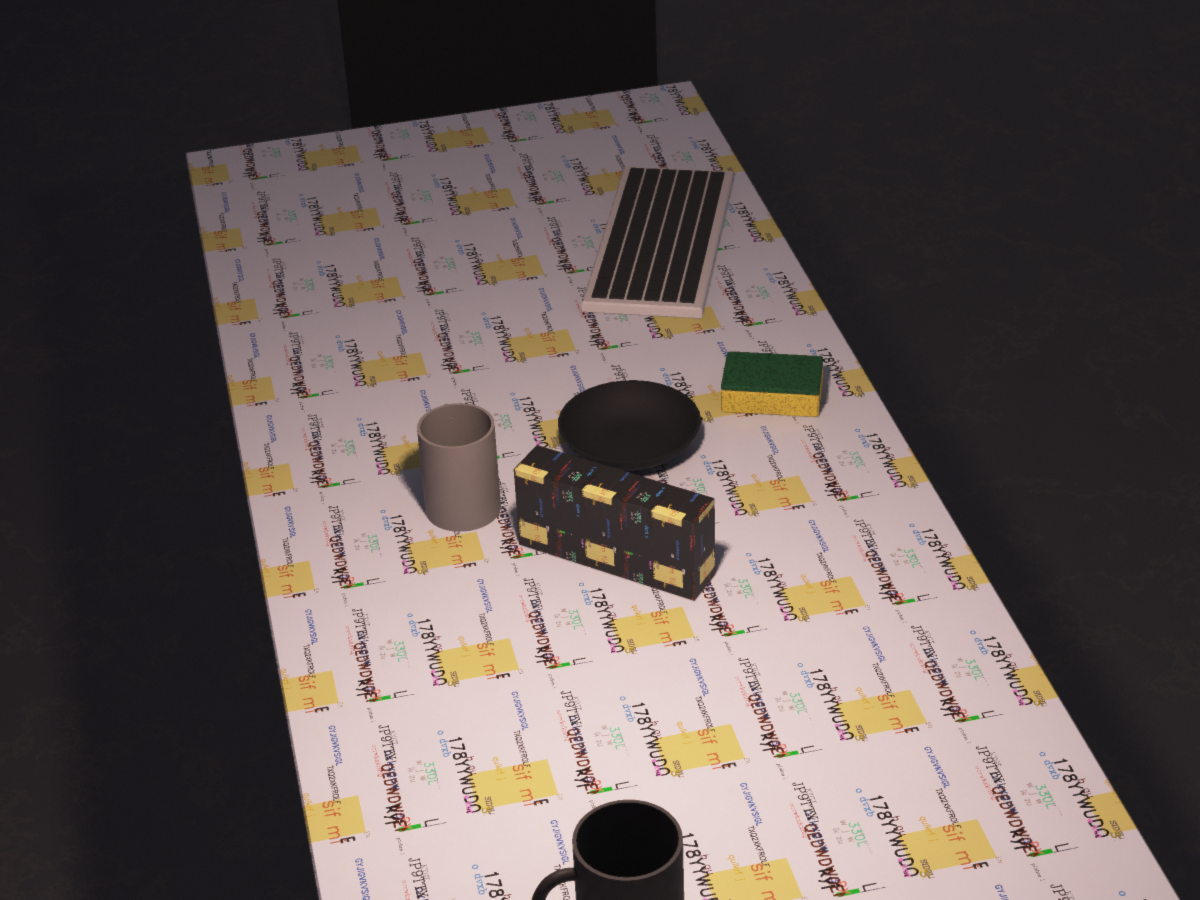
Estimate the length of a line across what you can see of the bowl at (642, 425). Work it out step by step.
True size ~ 13.9 cm
Edge pixels: (558, 425), (699, 425)
Size in pixels = 699 - 558 = 141 px
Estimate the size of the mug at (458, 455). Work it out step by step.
True size ~ 12.1 cm
Edge pixels: (454, 403), (464, 531)
Size in pixels = sqrt((464 - 454)**2 + (531 - 403)**2) = 128 px
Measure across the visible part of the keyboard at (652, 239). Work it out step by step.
True size ~ 13.3 cm
Edge pixels: (605, 229), (716, 254)
Size in pixels = sqrt((716 - 605)**2 + (254 - 229)**2) = 114 px
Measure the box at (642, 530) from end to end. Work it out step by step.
True size ~ 19.2 cm
Edge pixels: (515, 492), (714, 552)
Size in pixels = sqrt((714 - 515)**2 + (552 - 492)**2) = 208 px
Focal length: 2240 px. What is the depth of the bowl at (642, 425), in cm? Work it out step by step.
Depth = focal length * true size / size in pixels = 2240 * 13.9 / 141 = 220.8 cm
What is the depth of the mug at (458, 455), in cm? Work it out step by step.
Depth = focal length * true size / size in pixels = 2240 * 12.1 / 128 = 211.8 cm
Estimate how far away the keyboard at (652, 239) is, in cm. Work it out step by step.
Depth = focal length * true size / size in pixels = 2240 * 13.3 / 114 = 261.3 cm
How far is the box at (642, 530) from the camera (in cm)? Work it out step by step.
Depth = focal length * true size / size in pixels = 2240 * 19.2 / 208 = 206.8 cm
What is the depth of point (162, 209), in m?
4.12
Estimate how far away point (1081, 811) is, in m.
1.79
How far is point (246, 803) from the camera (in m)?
2.87
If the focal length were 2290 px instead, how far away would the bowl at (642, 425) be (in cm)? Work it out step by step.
Depth = focal length * true size / size in pixels = 2290 * 13.9 / 141 = 225.8 cm
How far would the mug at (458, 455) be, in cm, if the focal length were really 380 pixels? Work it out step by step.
Depth = focal length * true size / size in pixels = 380 * 12.1 / 128 = 35.9 cm
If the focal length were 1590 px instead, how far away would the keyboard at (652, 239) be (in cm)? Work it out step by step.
Depth = focal length * true size / size in pixels = 1590 * 13.3 / 114 = 185.5 cm
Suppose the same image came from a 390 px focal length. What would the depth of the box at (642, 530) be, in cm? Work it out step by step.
Depth = focal length * true size / size in pixels = 390 * 19.2 / 208 = 36.0 cm
